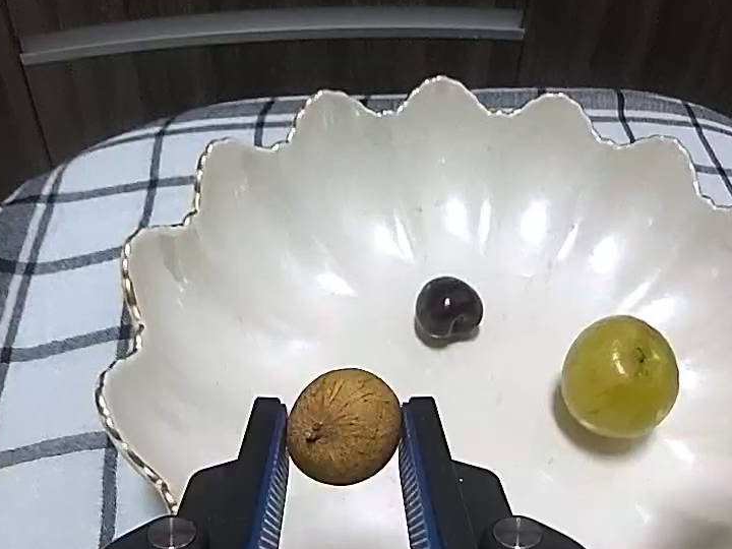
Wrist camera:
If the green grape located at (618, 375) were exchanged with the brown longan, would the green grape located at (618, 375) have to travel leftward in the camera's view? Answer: Yes
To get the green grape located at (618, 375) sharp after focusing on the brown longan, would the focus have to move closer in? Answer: No
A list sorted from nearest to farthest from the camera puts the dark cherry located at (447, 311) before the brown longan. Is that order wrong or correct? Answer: Wrong
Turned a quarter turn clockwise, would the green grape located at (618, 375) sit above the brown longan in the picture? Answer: No
